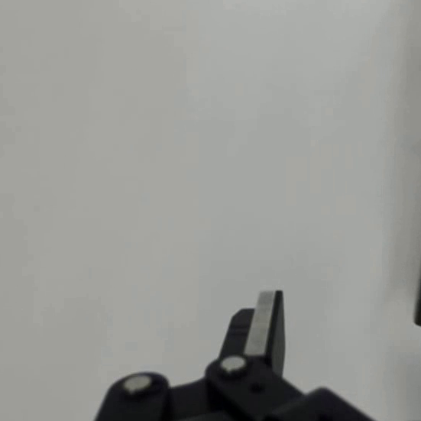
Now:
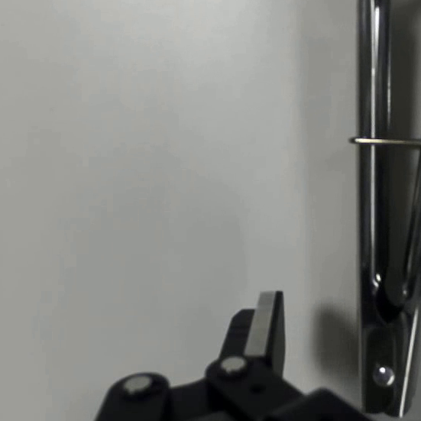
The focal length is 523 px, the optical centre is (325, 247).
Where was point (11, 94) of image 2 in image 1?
[168, 0]
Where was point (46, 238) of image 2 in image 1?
[165, 116]
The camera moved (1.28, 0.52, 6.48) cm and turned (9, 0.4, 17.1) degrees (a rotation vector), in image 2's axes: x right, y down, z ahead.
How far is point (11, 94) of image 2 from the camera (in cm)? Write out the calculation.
Same point in image 1: (168, 0)
Lens distortion: small
Corrected for the turn = (168, 0) rotated by (-9, -0.4, -17.1) degrees = (121, 146)
Shift in x = 121 - 11 = 110 px
Pixels from centre = 121 - 325 = -204 px
Depth = (focal length * move right - pixels from centre * move ahead) / shift = (523 * 1.28 - (-204) * 6.48) / 110 = (669.44 - (-1321.92)) / 110 = 1991.36 / 110 = 18.1 cm
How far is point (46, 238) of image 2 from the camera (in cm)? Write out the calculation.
Same point in image 1: (165, 116)
Lens distortion: small
Corrected for the turn = (165, 116) rotated by (-9, -0.4, -17.1) degrees = (145, 251)
Shift in x = 145 - 46 = 99 px
Pixels from centre = 145 - 325 = -180 px
Depth = (focal length * move right - pixels from centre * move ahead) / shift = (523 * 1.28 - (-180) * 6.48) / 99 = (669.44 - (-1166.4)) / 99 = 1835.84 / 99 = 18.5 cm
